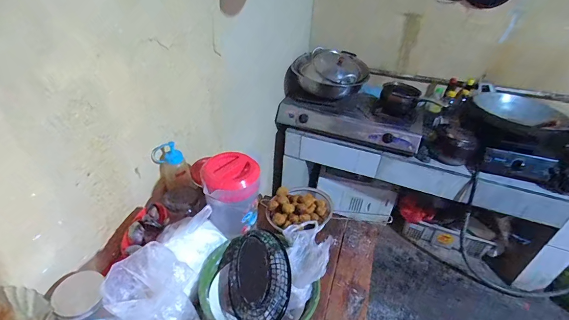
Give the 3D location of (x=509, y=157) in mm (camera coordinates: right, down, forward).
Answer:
(1050, -10, 1428)

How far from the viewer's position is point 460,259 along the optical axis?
1.76 m

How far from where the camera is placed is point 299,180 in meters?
1.78

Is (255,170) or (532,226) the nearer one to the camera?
(255,170)

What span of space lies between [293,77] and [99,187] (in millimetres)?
1208

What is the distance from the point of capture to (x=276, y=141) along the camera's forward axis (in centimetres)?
169.1

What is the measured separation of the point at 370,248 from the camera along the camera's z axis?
0.82 m

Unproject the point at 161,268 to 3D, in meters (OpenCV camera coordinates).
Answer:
(-0.224, 0.197, 0.558)

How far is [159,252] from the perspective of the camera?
1.818 ft

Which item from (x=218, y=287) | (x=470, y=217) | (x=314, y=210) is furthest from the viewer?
(x=470, y=217)

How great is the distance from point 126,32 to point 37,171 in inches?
12.72

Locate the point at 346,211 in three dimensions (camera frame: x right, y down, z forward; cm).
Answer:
(38.5, 31.8, 190.4)

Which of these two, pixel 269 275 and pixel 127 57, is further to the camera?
pixel 127 57

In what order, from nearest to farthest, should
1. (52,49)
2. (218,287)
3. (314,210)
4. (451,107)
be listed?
(52,49), (218,287), (314,210), (451,107)

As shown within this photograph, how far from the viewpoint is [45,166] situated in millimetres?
542

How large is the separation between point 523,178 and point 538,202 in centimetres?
13.7

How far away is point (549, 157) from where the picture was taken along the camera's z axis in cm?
140.6

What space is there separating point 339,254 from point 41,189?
65.4 centimetres

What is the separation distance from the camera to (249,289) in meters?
0.59

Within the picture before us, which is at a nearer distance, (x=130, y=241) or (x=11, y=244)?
(x=11, y=244)

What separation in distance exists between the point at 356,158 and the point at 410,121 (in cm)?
33.6

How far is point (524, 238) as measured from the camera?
1.64m

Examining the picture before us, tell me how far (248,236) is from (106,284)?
0.28m
